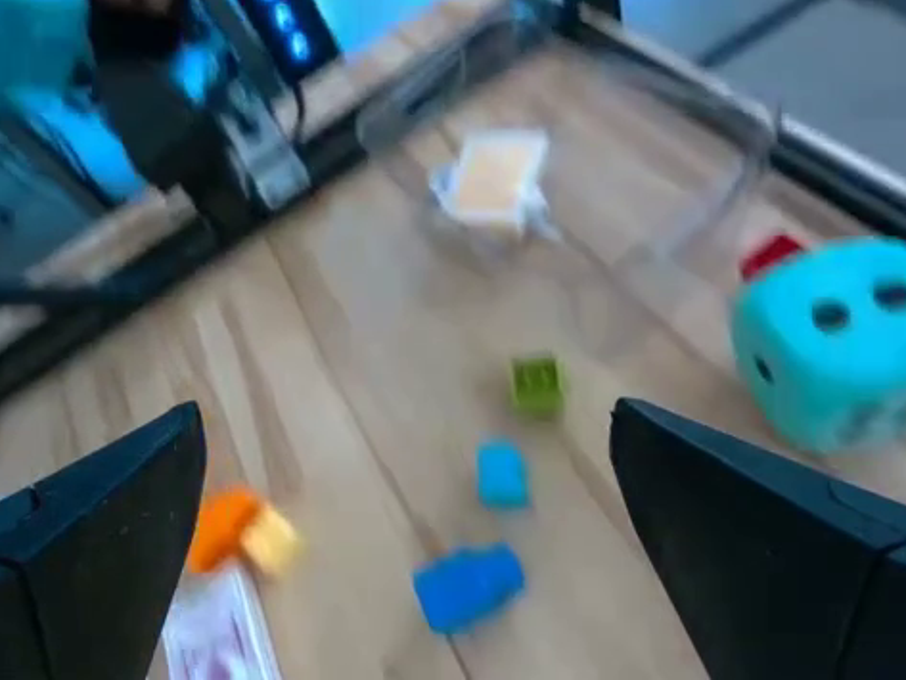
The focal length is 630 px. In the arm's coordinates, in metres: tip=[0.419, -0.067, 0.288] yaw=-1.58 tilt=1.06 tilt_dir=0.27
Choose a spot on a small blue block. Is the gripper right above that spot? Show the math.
Small blue block: at (502, 460)
Going straight down, the gripper lands at: (633, 668)
Gap right in the picture ≈ -0.046 m
Gap up in the picture ≈ 0.111 m
Picture right, in the arm's axes = (cos(yaw), sin(yaw)) = (cos(-1.58), sin(-1.58)) = (-0.009, -1.000)
Picture up, in the arm's axes = (-sin(yaw), cos(yaw)) = (1.000, -0.009)
Move = gap right × picture right + gap up × picture up = -0.046 × (-0.009, -1.000) + 0.111 × (1.000, -0.009) = (0.111, 0.045) m
New position = tip + move = (0.419, -0.067) + (0.111, 0.045) = (0.530, -0.022) m
Length of the move = √(0.111² + 0.045²) = 0.120 m
Lined up (within 0.02 m)? 0.120 ≥ 0.02, so no
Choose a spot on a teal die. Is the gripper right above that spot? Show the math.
Teal die: at (855, 328)
Going straight down, the gripper lands at: (633, 668)
Gap right in the picture ≈ 0.138 m
Gap up in the picture ≈ 0.124 m
Picture right, in the arm's axes = (cos(yaw), sin(yaw)) = (cos(-1.58), sin(-1.58)) = (-0.009, -1.000)
Picture up, in the arm's axes = (-sin(yaw), cos(yaw)) = (1.000, -0.009)
Move = gap right × picture right + gap up × picture up = 0.138 × (-0.009, -1.000) + 0.124 × (1.000, -0.009) = (0.123, -0.139) m
New position = tip + move = (0.419, -0.067) + (0.123, -0.139) = (0.542, -0.206) m
Length of the move = √(0.123² + (-0.139)²) = 0.186 m
Lined up (within 0.02 m)? 0.186 ≥ 0.02, so no
